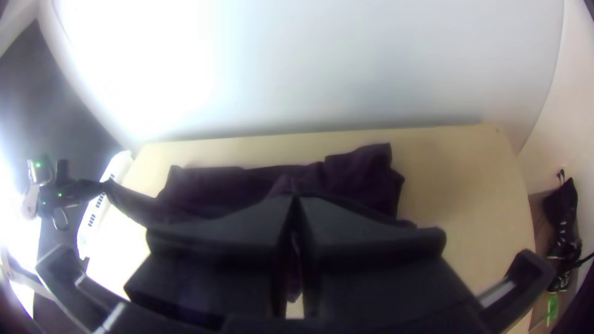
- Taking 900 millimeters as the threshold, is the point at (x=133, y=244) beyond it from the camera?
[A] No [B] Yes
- [A] No
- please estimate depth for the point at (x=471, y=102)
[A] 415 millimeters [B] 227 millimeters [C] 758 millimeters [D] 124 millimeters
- [A] 415 millimeters
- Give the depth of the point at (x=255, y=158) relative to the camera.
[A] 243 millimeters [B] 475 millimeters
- [B] 475 millimeters
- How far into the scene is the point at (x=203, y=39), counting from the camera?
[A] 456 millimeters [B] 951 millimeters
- [A] 456 millimeters
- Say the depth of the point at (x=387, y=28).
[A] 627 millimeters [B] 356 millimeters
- [B] 356 millimeters
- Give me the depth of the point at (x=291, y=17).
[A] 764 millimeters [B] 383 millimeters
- [B] 383 millimeters
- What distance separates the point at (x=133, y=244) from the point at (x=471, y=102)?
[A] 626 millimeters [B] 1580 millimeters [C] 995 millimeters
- [C] 995 millimeters
